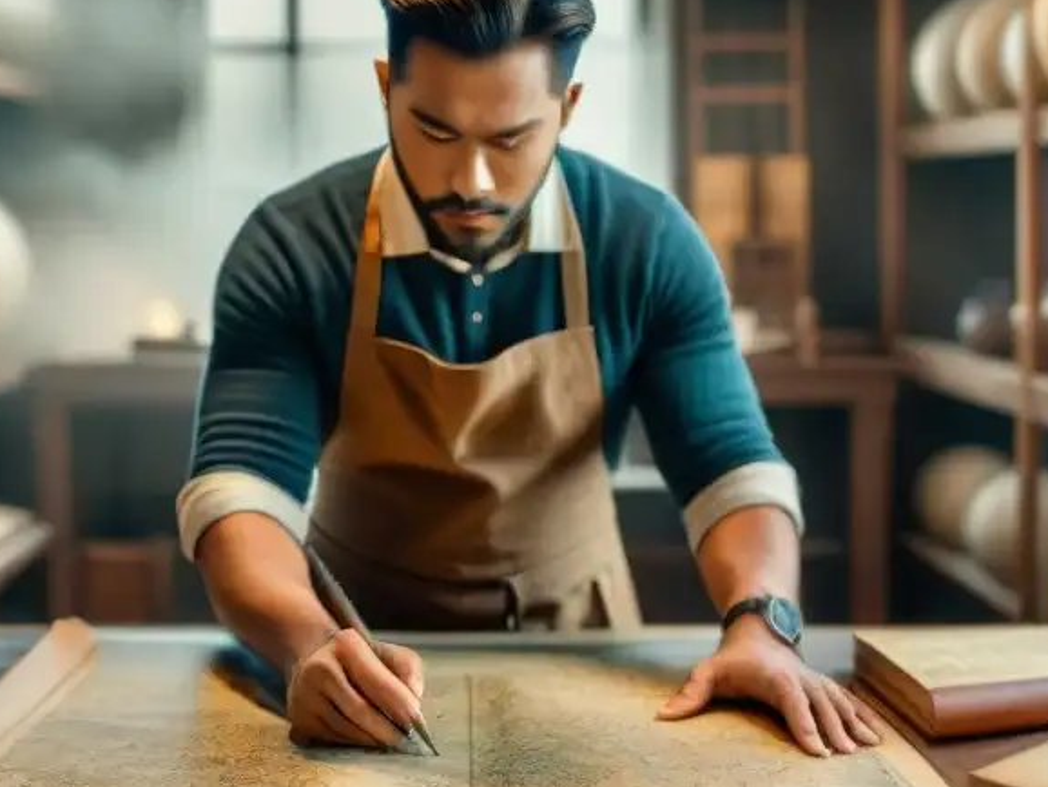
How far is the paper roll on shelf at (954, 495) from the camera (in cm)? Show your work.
Opposite edges: (979, 446), (924, 534)
True size ≈ 30.0 cm
Size in the image = √((979 − 924)² + (534 − 446)²) = 104 px
Focal length ≈ 1910 px
Depth = focal length × true size / size in the image = 1910 × 30.0 / 104 = 551.0 cm
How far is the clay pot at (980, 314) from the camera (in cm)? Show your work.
Opposite edges: (983, 279), (984, 355)
True size ≈ 20.3 cm
Size in the image = √((984 − 983)² + (355 − 279)²) = 76 px
Depth = focal length × true size / size in the image = 1910 × 20.3 / 76 = 510.2 cm
